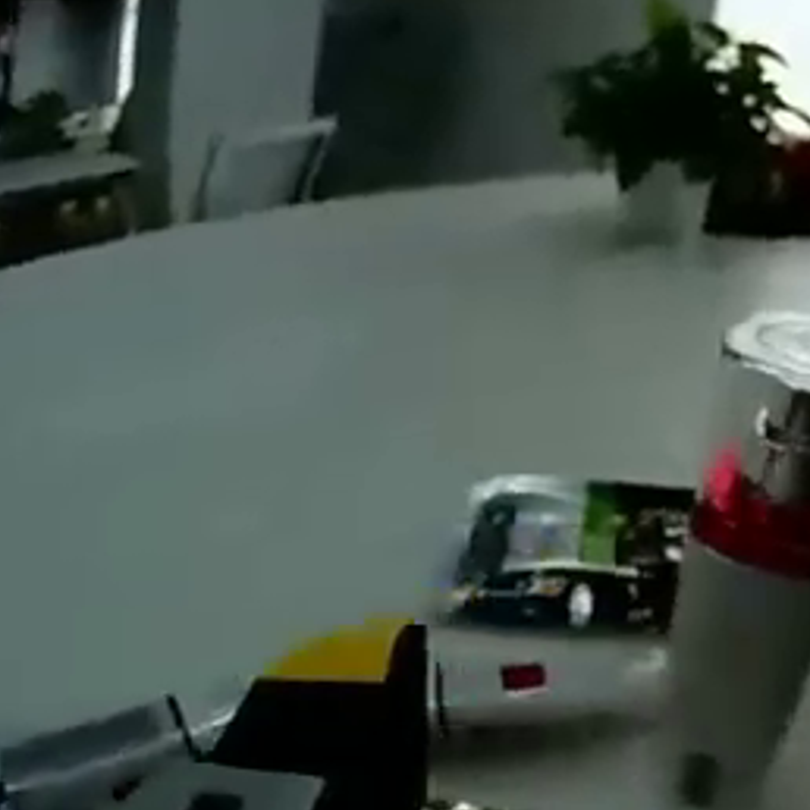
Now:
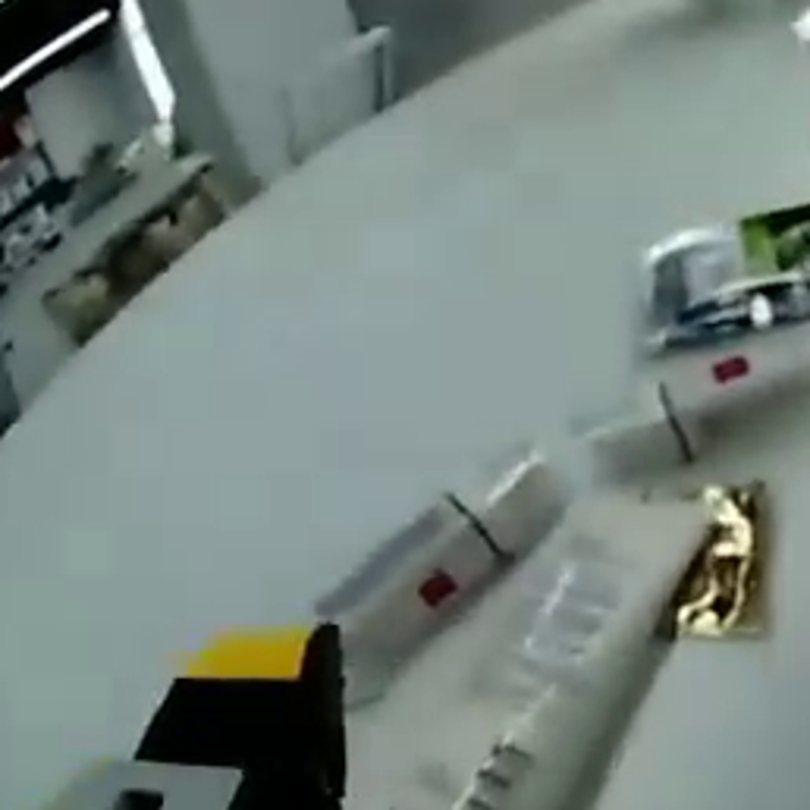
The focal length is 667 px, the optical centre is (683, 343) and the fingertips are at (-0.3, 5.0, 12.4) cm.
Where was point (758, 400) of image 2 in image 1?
[544, 720]
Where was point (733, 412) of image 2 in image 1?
[512, 725]
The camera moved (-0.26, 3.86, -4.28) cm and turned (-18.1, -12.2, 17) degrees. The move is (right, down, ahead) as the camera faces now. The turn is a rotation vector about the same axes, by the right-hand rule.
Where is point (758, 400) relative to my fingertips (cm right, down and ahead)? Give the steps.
Match in image 1: (544, 720)
Lens distortion: too large to triangulate
Estimated depth ≈ 26.6 cm
Right of the camera = (x - centre x) · depth / focal length = (758 - 683) · 26.6 / 667 = 3.0 cm
Down from the camera = (y - centre y) · depth / focal length = (400 - 343) · 26.6 / 667 = 2.3 cm
Offset = (right, down, depth) - fingertips = (3.0, 2.3, 26.6) - (-0.3, 5.0, 12.4) = (3.3, -2.7, 14.2) cm
Between the fingers? no
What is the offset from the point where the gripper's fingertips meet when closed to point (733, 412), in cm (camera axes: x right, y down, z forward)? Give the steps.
Match in image 1: (512, 725)
Lens distortion: too large to triangulate
Estimated depth ≈ 26.6 cm
Right of the camera = (x - centre x) · depth / focal length = (733 - 683) · 26.6 / 667 = 2.0 cm
Down from the camera = (y - centre y) · depth / focal length = (412 - 343) · 26.6 / 667 = 2.8 cm
Offset = (right, down, depth) - fingertips = (2.0, 2.8, 26.6) - (-0.3, 5.0, 12.4) = (2.3, -2.2, 14.2) cm
Between the fingers? no
